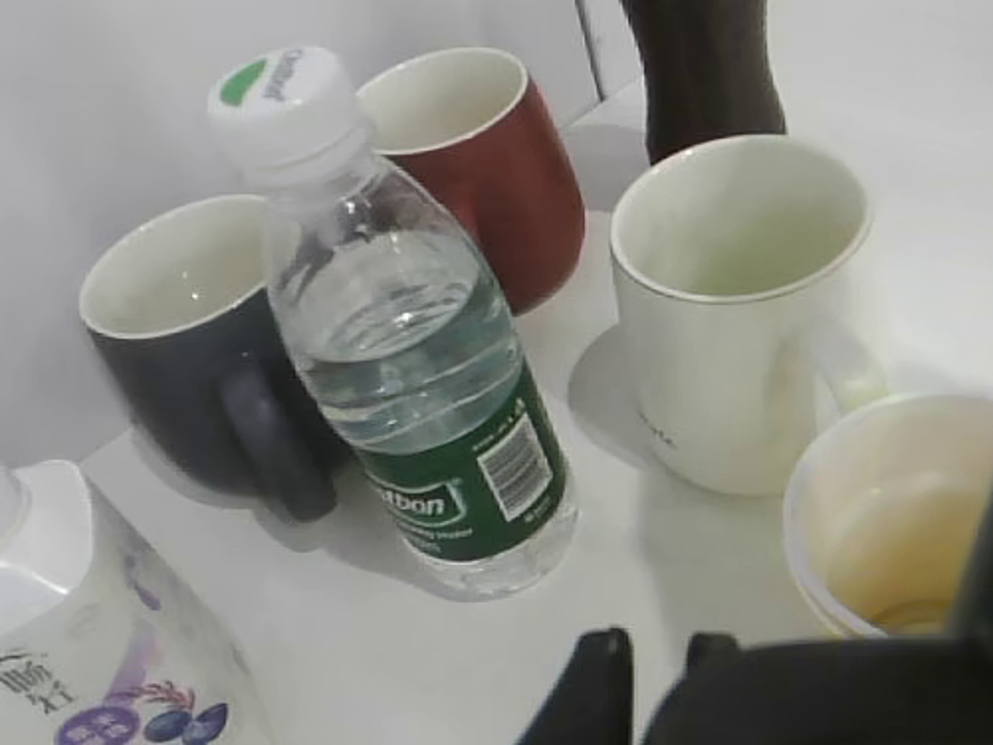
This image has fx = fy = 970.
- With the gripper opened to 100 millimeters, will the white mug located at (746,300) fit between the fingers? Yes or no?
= yes
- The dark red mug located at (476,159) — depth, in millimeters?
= 362
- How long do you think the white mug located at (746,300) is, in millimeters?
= 117
